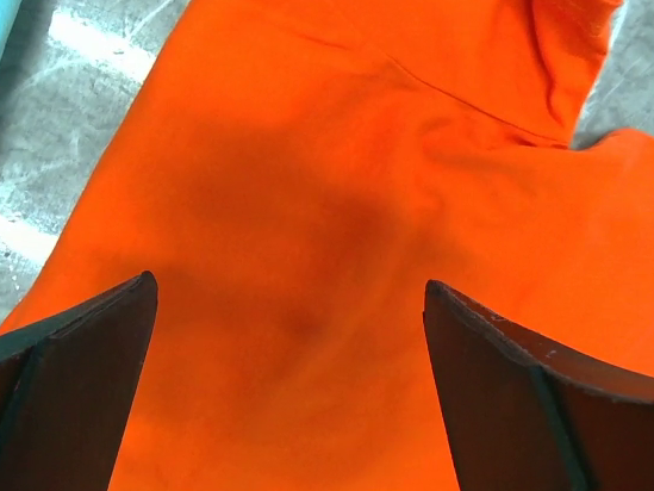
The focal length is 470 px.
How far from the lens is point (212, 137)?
18.9 cm

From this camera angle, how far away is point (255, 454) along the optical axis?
0.748ft

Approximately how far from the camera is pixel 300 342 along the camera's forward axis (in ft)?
0.729

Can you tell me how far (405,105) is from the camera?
21.1cm

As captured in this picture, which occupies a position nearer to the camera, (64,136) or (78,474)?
(78,474)

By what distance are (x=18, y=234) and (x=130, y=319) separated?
0.299 feet

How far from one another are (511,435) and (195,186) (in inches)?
5.86

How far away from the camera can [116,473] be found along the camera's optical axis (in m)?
0.206

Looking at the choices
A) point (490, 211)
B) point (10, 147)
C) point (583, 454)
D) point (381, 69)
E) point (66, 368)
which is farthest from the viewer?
point (490, 211)

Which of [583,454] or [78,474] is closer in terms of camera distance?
[583,454]

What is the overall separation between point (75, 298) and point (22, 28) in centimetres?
10.5

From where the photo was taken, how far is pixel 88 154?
0.595ft

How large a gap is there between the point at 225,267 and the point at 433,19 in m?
0.142

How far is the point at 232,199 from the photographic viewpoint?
19.7 centimetres

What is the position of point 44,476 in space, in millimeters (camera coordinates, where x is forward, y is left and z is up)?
(87, 54, -44)

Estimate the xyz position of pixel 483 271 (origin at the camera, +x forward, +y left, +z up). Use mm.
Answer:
(245, -81, -13)

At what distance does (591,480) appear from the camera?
6.5cm

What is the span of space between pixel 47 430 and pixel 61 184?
12.3 centimetres

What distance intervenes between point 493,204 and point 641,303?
0.126 metres

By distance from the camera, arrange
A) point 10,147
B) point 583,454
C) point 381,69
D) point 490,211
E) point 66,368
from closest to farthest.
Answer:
point 583,454 < point 66,368 < point 10,147 < point 381,69 < point 490,211

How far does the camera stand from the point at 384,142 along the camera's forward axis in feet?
0.696

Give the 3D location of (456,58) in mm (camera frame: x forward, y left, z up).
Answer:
(211, -59, 85)
